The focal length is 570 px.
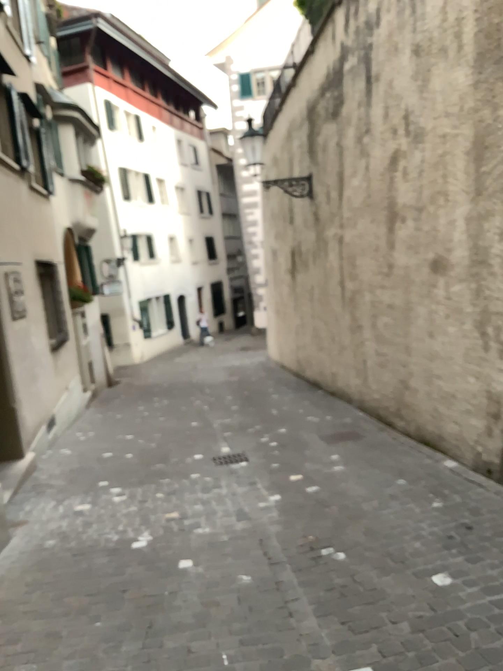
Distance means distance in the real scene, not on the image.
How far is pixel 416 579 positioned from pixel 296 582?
64 centimetres

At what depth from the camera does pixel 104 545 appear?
3.90 metres

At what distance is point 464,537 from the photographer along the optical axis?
11.0ft

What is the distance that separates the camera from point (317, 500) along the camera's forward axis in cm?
435

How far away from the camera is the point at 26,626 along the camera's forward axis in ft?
9.48

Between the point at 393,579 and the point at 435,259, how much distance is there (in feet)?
8.56

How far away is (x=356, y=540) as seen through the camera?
11.6ft

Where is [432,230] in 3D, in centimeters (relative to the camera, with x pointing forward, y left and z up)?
(461, -146, 83)

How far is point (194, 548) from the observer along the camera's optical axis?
12.3 feet

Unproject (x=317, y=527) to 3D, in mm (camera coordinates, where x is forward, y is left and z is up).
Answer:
(3848, -437, -1308)

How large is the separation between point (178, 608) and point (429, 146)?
377 cm

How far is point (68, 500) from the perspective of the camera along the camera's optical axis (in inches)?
195

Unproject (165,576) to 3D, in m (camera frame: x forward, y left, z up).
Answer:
(3.34, 0.51, -1.43)

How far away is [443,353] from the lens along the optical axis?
4668mm

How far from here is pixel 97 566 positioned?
356 centimetres

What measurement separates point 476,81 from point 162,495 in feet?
13.3
